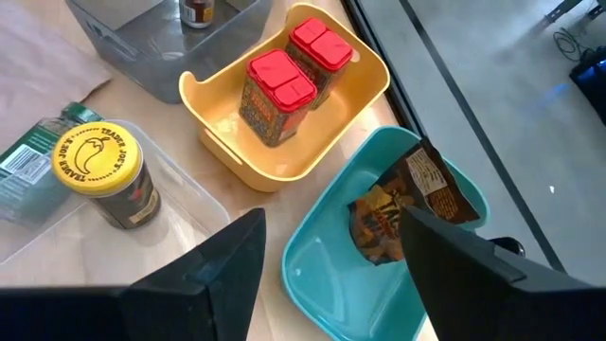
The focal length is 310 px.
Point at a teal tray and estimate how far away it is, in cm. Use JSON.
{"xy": [356, 296], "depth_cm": 31.4}
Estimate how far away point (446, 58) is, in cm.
186.3
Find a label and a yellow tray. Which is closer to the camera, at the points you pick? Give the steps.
Label: pixel (430, 181), depth ≈ 28.2 cm
Yellow tray: pixel (213, 93), depth ≈ 32.7 cm
Depths: 28.2 < 32.7
Closer to the camera: label
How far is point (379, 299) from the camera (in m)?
0.319
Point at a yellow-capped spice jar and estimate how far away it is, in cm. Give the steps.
Position in the image: (99, 169)
Edges: (90, 197), (137, 142)
Span in the image = √((137 - 90)² + (197 - 142)²) = 72 px
Real span ≈ 4.4 cm
Depth = focal length × real span / span in the image = 310 × 4.4 / 72 = 18.9 cm
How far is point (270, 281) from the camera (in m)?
0.299
